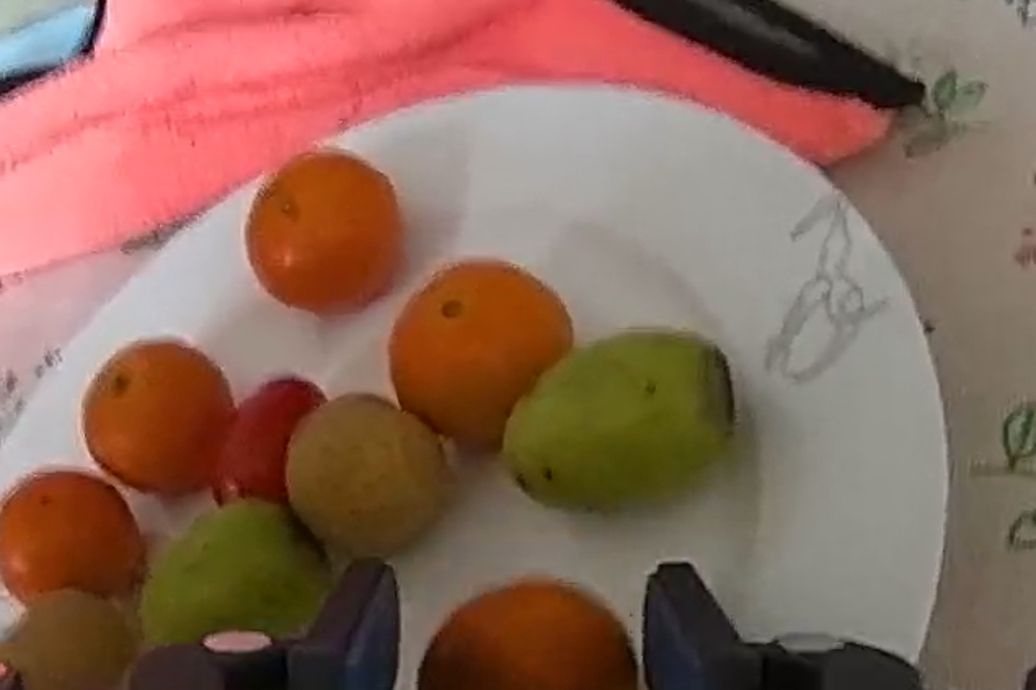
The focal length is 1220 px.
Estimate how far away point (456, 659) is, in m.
0.167
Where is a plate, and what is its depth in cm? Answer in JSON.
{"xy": [656, 212], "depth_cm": 23.0}
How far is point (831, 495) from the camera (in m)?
0.178
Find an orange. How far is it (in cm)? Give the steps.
Pixel: (485, 330)
Opposite edges: (419, 418), (527, 273)
Span in the image = sqrt((527 - 419)^2 + (418 - 273)^2) = 181 px
True span: about 3.1 cm
Distance from the camera = focal length * true span / span in the image = 1220 * 3.1 / 181 = 20.9 cm
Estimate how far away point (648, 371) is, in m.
0.186
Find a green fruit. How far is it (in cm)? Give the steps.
Pixel: (628, 418)
Opposite edges: (503, 451), (735, 394)
Span in the image = sqrt((735 - 503)^2 + (451 - 394)^2) = 239 px
True span: about 3.8 cm
Distance from the camera = focal length * true span / span in the image = 1220 * 3.8 / 239 = 19.4 cm
